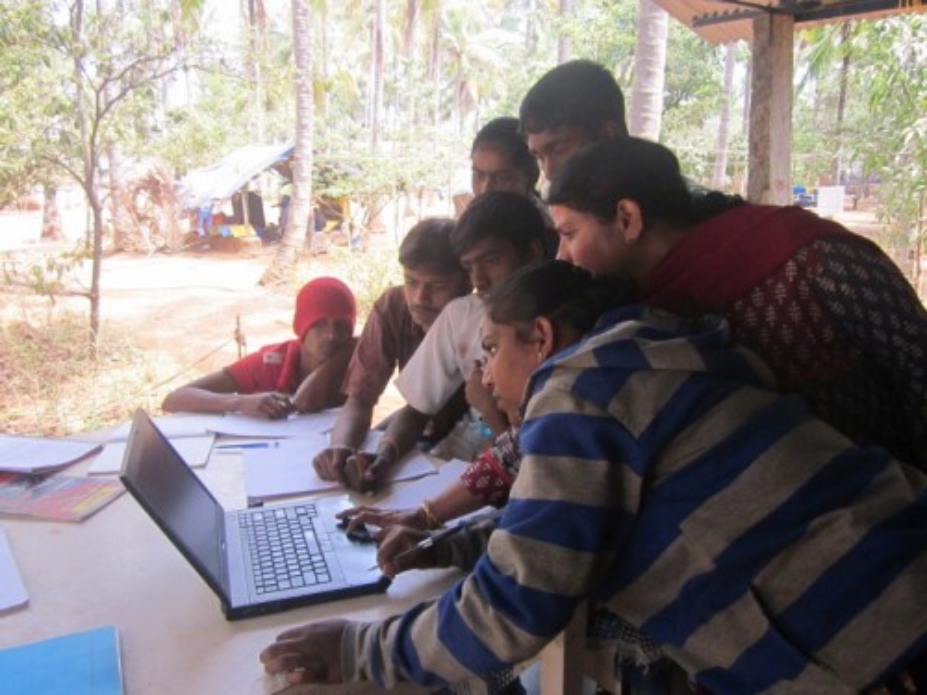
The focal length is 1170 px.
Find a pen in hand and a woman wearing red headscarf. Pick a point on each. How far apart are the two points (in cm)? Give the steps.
Pen in hand: at (425, 543), depth ≈ 150.8 cm
Woman wearing red headscarf: at (284, 364), depth ≈ 248.8 cm
Gap in the image plane ≈ 39.5 cm
Depth gap = 248.8 − 150.8 = 98.0 cm
Total distance = √(gap in the image plane² + depth gap²) = √(39.5² + 98.0²) = 105.7 cm
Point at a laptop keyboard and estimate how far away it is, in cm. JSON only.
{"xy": [284, 549], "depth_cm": 157.7}
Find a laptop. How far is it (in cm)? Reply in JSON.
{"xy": [247, 536], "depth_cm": 161.0}
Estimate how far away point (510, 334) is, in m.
1.413
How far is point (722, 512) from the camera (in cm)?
120.3
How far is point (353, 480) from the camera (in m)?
1.837
